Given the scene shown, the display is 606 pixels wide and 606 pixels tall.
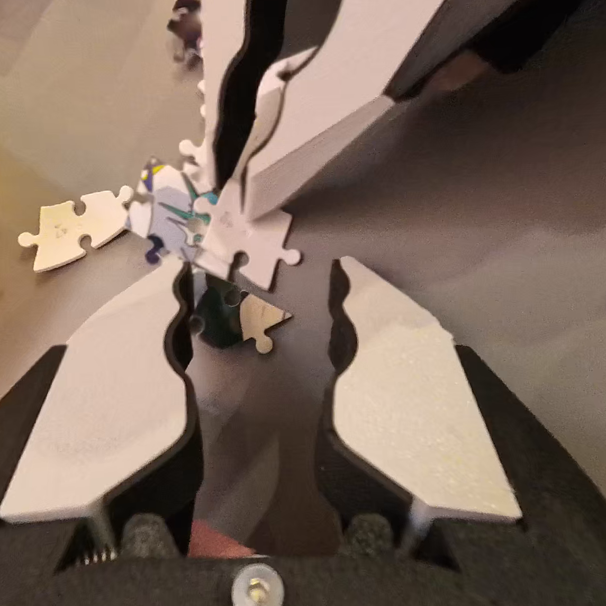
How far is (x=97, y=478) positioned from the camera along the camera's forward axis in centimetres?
6.3

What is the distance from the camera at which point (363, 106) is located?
98mm

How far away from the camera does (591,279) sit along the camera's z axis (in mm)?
145

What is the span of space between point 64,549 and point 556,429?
5.36 inches

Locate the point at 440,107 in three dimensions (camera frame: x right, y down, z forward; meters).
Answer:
(0.047, -0.069, 0.155)

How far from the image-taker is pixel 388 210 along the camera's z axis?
5.91 inches

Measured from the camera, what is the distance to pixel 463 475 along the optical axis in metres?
0.069

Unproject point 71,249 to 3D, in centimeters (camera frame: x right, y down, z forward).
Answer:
(-8.6, -2.0, 14.7)

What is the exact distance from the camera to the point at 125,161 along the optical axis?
0.510 feet

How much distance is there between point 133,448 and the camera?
0.068 m

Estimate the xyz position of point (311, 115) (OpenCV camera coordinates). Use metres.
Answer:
(0.001, -0.046, 0.105)

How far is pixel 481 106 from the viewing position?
0.509 feet

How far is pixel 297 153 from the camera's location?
0.112m
